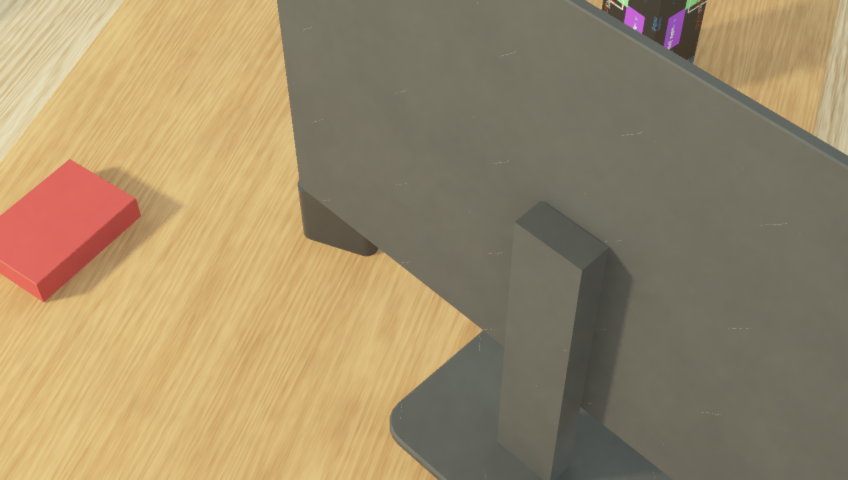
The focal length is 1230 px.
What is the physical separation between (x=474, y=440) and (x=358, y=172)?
232 mm

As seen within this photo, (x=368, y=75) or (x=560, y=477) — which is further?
(x=560, y=477)

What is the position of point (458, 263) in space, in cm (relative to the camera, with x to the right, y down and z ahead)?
(2.6, 1.7, 91.4)

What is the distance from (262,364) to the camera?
3.406 ft

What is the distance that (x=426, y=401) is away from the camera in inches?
39.46

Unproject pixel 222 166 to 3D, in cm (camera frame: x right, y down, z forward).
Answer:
(-19.4, -7.1, 118.3)

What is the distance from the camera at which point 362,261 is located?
110.8cm

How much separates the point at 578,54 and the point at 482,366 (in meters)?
0.408

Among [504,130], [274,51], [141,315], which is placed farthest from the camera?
[274,51]

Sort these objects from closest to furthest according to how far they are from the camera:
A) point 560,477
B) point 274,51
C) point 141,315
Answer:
1. point 560,477
2. point 141,315
3. point 274,51

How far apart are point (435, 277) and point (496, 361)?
11.5 cm

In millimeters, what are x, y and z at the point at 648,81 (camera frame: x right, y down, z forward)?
(118, -83, 645)

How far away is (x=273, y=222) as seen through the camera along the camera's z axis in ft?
3.732

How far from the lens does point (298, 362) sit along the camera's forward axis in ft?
3.409

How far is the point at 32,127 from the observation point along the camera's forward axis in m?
1.217

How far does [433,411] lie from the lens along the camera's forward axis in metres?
0.996

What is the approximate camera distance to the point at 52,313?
107.3 centimetres

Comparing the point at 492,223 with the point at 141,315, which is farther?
the point at 141,315

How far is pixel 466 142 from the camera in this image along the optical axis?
80.9cm

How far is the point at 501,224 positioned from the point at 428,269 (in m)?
0.133

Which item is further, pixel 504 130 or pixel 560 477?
pixel 560 477

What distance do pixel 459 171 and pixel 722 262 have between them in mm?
216

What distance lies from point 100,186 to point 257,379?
25.1 centimetres
